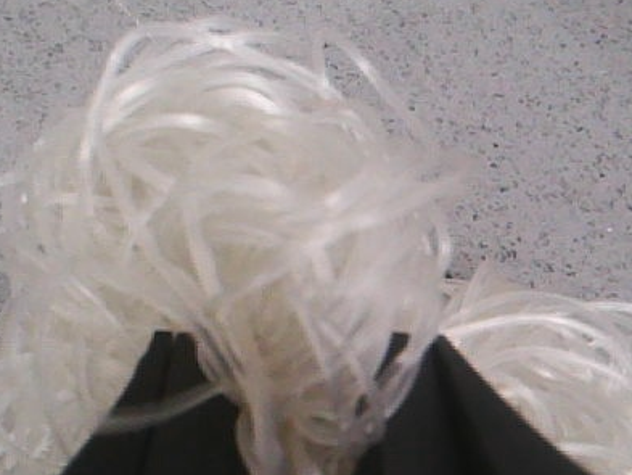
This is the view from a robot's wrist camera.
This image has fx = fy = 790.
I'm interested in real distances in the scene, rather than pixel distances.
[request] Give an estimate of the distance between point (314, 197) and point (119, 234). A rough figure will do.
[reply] About 3 centimetres.
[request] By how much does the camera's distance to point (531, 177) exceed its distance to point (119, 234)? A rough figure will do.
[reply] Roughly 15 centimetres.
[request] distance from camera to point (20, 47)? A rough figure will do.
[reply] Point (20, 47) sits about 26 centimetres away.
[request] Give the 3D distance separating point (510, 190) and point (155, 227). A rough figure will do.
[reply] Best guess: 18 centimetres.
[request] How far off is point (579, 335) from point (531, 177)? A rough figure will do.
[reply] Looks like 8 centimetres.
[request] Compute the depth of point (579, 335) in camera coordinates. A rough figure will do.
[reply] That's 20 centimetres.
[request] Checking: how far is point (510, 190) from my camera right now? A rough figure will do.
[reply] About 27 centimetres from the camera.
